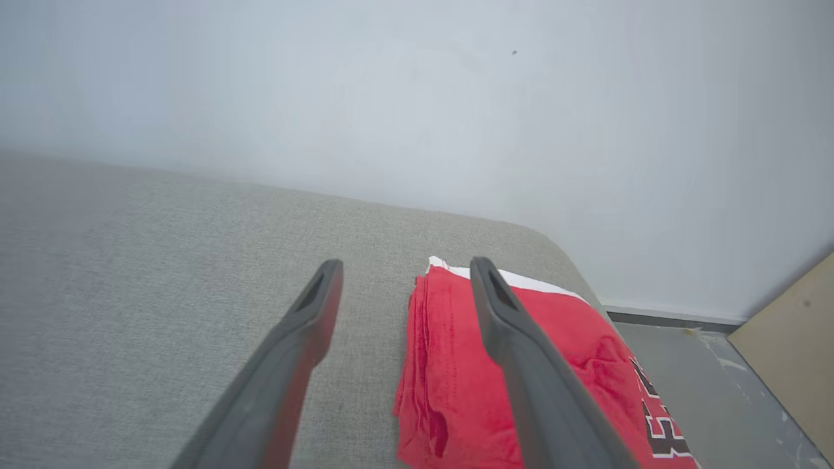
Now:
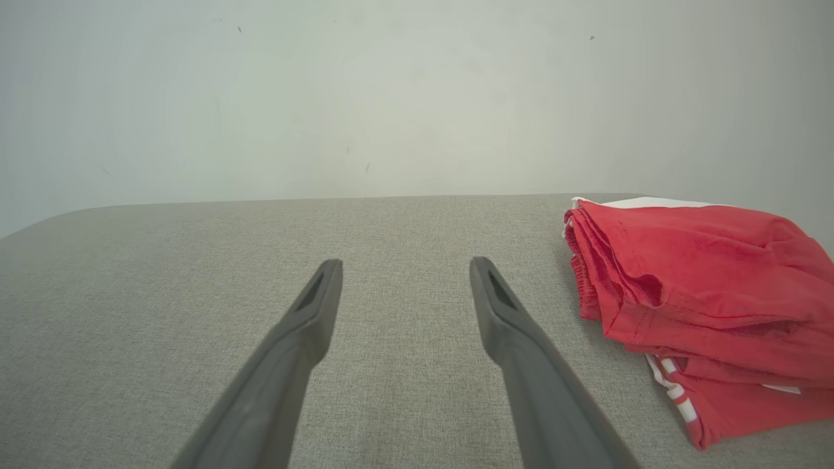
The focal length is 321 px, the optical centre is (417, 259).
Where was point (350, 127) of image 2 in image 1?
[225, 76]
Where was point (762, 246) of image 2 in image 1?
[583, 365]
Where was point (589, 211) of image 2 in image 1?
[430, 288]
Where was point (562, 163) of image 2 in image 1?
[464, 174]
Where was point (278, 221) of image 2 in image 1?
[78, 200]
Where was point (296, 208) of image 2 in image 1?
[116, 181]
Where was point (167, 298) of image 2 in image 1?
out of view
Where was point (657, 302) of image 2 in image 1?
[440, 452]
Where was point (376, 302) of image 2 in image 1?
[154, 365]
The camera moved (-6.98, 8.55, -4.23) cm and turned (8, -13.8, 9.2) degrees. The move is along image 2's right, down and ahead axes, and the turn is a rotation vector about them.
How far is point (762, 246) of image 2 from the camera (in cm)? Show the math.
In image 1: (583, 365)
Lens distortion: too large to triangulate
Estimated depth ≈ 21.3 cm
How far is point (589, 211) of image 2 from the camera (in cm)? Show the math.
In image 1: (430, 288)
Lens distortion: small
Corrected for the turn = (430, 288) rotated by (-8, 13.8, -9.2) degrees = (519, 327)
Disparity in y = 327 − 211 = 116 px
Pixels from centre = 327 − 259 = 68 px
Depth = (focal length × move down − pixels from centre × move ahead) / disparity = (321 × 8.55 − 68 × (-4.23)) / 116 = (2744.55 − (-287.64)) / 116 = 3032.19 / 116 = 26.1 cm
